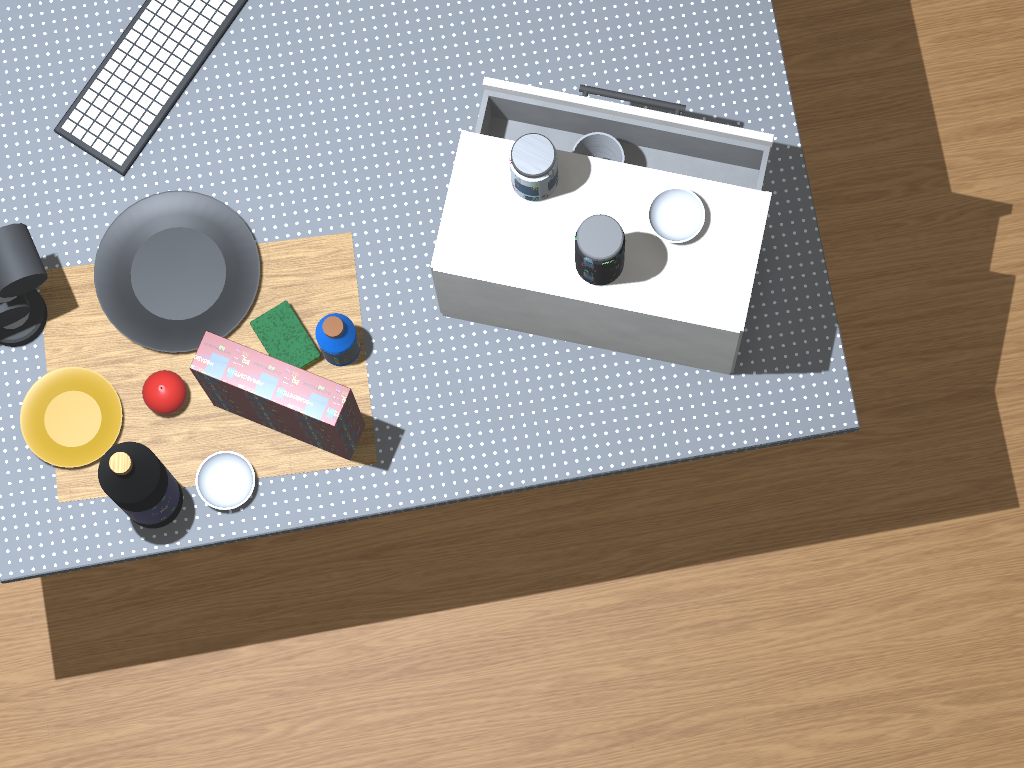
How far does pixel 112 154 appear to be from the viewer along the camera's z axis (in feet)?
14.13

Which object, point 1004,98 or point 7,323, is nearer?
point 7,323

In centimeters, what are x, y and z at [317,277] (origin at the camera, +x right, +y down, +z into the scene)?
(-29.3, -16.1, 427.5)

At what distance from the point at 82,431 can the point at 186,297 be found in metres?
0.25

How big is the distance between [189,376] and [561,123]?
2.224 ft

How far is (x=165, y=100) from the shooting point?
4322 millimetres

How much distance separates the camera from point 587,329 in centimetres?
413.8

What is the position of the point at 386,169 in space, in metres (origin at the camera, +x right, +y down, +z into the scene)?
(-0.191, -0.326, 4.308)

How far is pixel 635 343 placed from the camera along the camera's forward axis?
416.0 cm

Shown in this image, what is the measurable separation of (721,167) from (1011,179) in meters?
0.97

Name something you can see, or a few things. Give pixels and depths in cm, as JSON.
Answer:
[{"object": "bowl", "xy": [225, 480], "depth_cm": 421.2}, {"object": "bottle", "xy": [140, 484], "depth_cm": 395.5}]

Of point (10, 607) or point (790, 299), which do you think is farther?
point (10, 607)

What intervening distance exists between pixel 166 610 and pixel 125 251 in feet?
2.61

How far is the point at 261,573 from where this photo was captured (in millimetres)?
4829

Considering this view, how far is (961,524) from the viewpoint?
4.82m

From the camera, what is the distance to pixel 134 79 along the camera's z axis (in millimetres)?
4330

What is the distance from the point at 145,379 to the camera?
13.945 ft

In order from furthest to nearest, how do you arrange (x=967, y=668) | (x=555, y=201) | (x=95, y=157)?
(x=967, y=668) > (x=95, y=157) > (x=555, y=201)
